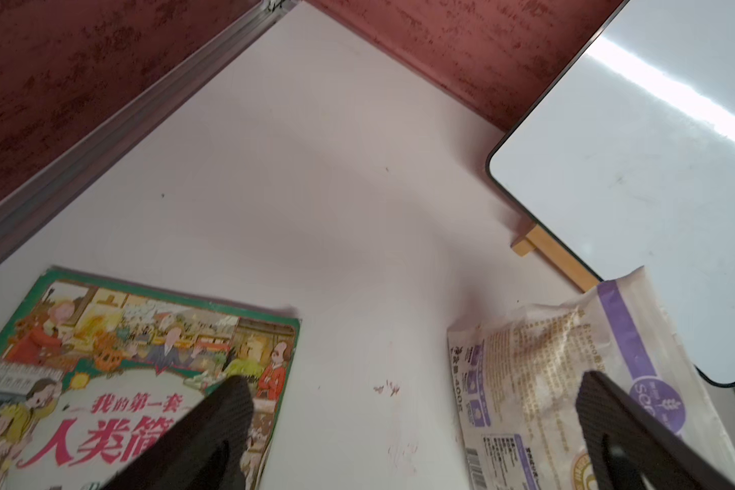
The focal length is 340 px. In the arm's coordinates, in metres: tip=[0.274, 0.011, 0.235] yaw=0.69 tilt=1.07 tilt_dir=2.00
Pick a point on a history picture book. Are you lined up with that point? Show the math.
History picture book: at (106, 355)
Spot straight below the gripper: (291, 407)
Gap right in the image ~ -0.133 m
Gap up in the image ~ 0.029 m
Image right, in the arm's axes = (cos(yaw), sin(yaw)) = (cos(0.69), sin(0.69)) = (0.771, 0.637)
Image up, in the arm's axes = (-sin(yaw), cos(yaw)) = (-0.637, 0.771)
Move = gap right * image right + gap up * image up = -0.133 * (0.771, 0.637) + 0.029 * (-0.637, 0.771) = (-0.121, -0.062) m
New position = tip + move = (0.274, 0.011) + (-0.121, -0.062) = (0.153, -0.051) m
Distance to move = sqrt((-0.121)**2 + (-0.062)**2) = 0.136 m
Lined up (within 0.02 m)? 0.136 >= 0.02, so no
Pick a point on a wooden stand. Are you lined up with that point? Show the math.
Wooden stand: at (538, 241)
Spot straight below the gripper: (291, 407)
Gap right in the image ~ 0.261 m
Gap up in the image ~ 0.171 m
Image right, in the arm's axes = (cos(yaw), sin(yaw)) = (cos(0.69), sin(0.69)) = (0.771, 0.637)
Image up, in the arm's axes = (-sin(yaw), cos(yaw)) = (-0.637, 0.771)
Move = gap right * image right + gap up * image up = 0.261 * (0.771, 0.637) + 0.171 * (-0.637, 0.771) = (0.092, 0.298) m
New position = tip + move = (0.274, 0.011) + (0.092, 0.298) = (0.366, 0.309) m
Distance to move = sqrt(0.092**2 + 0.298**2) = 0.312 m
Lined up (within 0.02 m)? 0.312 >= 0.02, so no
